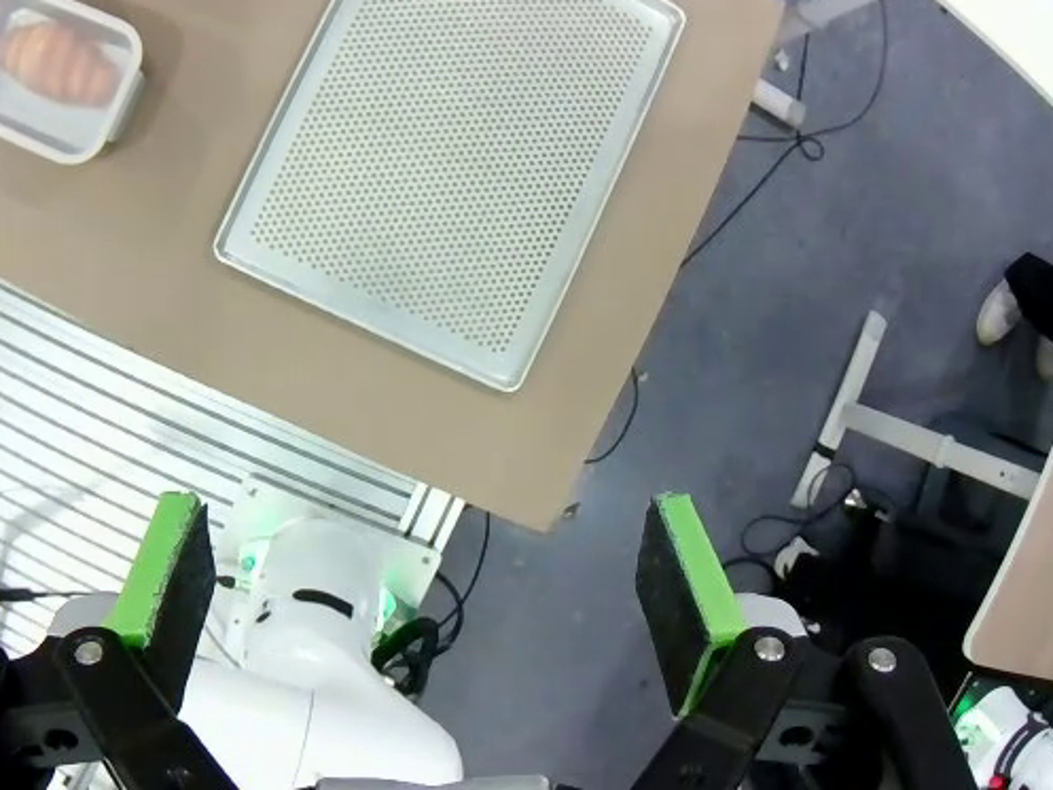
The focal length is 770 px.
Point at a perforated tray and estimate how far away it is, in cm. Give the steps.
Position in the image: (433, 170)
Edges: (304, 60), (602, 203)
Size in pixels = sqrt((602 - 304)^2 + (203 - 60)^2) = 331 px
Real size: about 30.4 cm
Distance = focal length * real size / size in pixels = 770 * 30.4 / 331 = 70.7 cm
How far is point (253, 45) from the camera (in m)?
0.669
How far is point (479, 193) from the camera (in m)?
0.692
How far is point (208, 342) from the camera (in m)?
0.685
